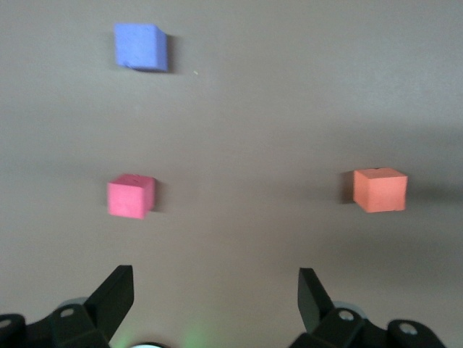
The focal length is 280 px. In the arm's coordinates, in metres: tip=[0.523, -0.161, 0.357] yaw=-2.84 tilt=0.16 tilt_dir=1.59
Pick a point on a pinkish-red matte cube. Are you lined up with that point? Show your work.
Pinkish-red matte cube: at (131, 192)
Spot straight below the gripper: (236, 164)
Offset right in the image ≈ -0.179 m
Offset up in the image ≈ -0.036 m
Image right, in the arm's axes = (cos(yaw), sin(yaw)) = (cos(-2.84), sin(-2.84)) = (-0.955, -0.297)
Image up, in the arm's axes = (-sin(yaw), cos(yaw)) = (0.297, -0.955)
Move = offset right × image right + offset up × image up = -0.179 × (-0.955, -0.297) + (-0.036) × (0.297, -0.955) = (0.160, 0.088) m
New position = tip + move = (0.523, -0.161) + (0.160, 0.088) = (0.683, -0.073) m
Distance to move = √(0.160² + 0.088²) = 0.183 m
Lined up (within 0.02 m)? 0.183 ≥ 0.02, so no
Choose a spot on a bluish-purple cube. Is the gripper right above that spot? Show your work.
Bluish-purple cube: at (140, 43)
Spot straight below the gripper: (236, 164)
Offset right in the image ≈ -0.137 m
Offset up in the image ≈ 0.197 m
Image right, in the arm's axes = (cos(yaw), sin(yaw)) = (cos(-2.84), sin(-2.84)) = (-0.955, -0.297)
Image up, in the arm's axes = (-sin(yaw), cos(yaw)) = (0.297, -0.955)
Move = offset right × image right + offset up × image up = -0.137 × (-0.955, -0.297) + 0.197 × (0.297, -0.955) = (0.189, -0.147) m
New position = tip + move = (0.523, -0.161) + (0.189, -0.147) = (0.712, -0.308) m
Distance to move = √(0.189² + (-0.147)²) = 0.239 m
Lined up (within 0.02 m)? 0.239 ≥ 0.02, so no
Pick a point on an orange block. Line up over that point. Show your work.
Orange block: at (380, 188)
Spot straight below the gripper: (236, 164)
Offset right in the image ≈ 0.237 m
Offset up in the image ≈ -0.033 m
Image right, in the arm's axes = (cos(yaw), sin(yaw)) = (cos(-2.84), sin(-2.84)) = (-0.955, -0.297)
Image up, in the arm's axes = (-sin(yaw), cos(yaw)) = (0.297, -0.955)
Move = offset right × image right + offset up × image up = 0.237 × (-0.955, -0.297) + (-0.033) × (0.297, -0.955) = (-0.236, -0.039) m
New position = tip + move = (0.523, -0.161) + (-0.236, -0.039) = (0.287, -0.200) m
Distance to move = √((-0.236)² + (-0.039)²) = 0.239 m
Lined up before the move (within 0.02 m)? 0.239 ≥ 0.02, so no
